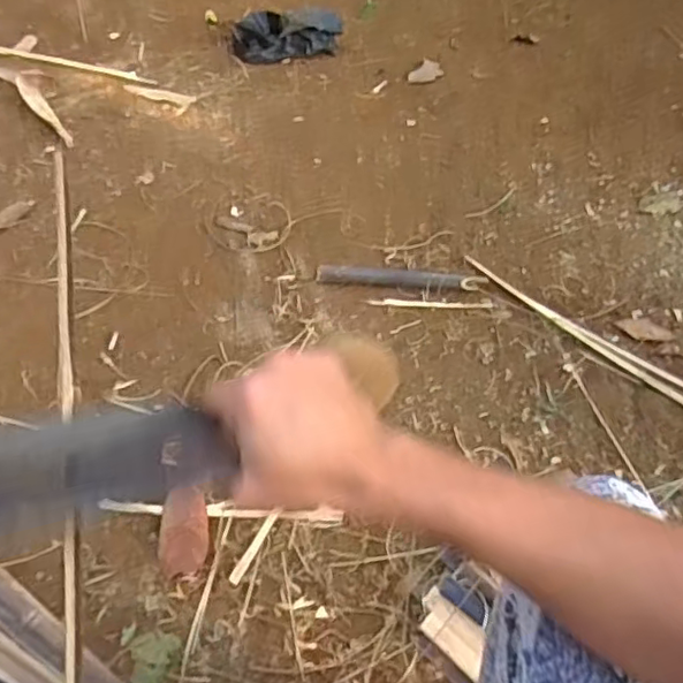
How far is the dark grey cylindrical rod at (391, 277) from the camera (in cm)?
130.6
